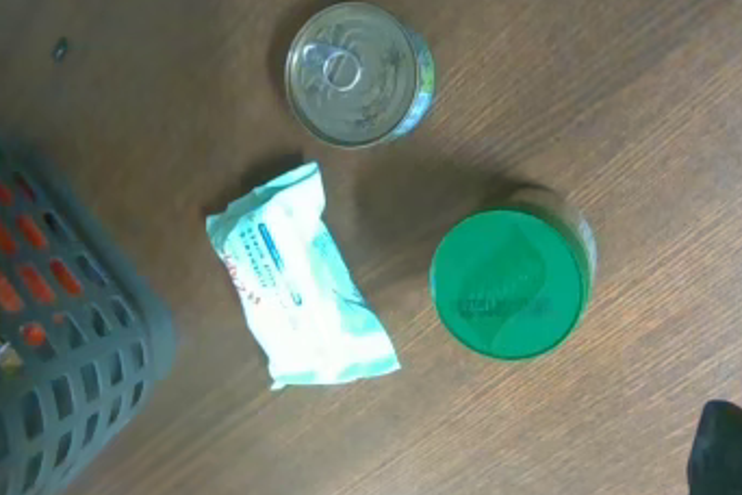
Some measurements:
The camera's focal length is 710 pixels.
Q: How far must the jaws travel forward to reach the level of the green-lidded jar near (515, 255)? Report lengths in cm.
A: It's 18 centimetres.
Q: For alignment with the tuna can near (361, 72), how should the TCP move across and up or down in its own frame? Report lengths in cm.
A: The in-plane displacement from the gripper axis to the tuna can near (361, 72) amounts to 1 centimetre to the right and 3 centimetres down.
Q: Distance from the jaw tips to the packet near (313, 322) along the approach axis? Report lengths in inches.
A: 10 inches ahead.
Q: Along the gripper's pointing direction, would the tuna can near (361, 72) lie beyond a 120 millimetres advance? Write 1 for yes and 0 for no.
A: 1
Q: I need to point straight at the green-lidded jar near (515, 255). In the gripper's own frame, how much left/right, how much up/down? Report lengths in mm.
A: Move the gripper 73 millimetres to the right and 81 millimetres down.
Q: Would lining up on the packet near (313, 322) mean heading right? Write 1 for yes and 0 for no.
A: 0
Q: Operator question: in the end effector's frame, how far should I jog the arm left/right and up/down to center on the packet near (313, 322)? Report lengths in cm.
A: To line the gripper up with the packet near (313, 322) in its own frame, it should move 2 centimetres to the left and 16 centimetres down.
